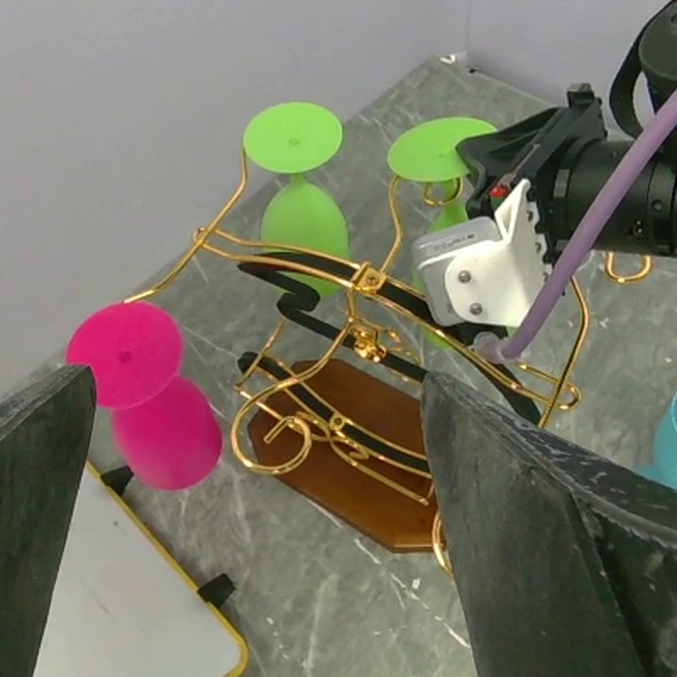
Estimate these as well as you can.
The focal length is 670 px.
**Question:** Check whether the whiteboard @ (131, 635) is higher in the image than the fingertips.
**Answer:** No.

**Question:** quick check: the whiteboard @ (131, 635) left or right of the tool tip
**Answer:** Confirmed: left.

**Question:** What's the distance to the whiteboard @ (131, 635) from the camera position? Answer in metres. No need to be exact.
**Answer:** Depth: 0.51 m.

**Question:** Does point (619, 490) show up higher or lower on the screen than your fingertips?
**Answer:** Point (619, 490) is lower in the image.

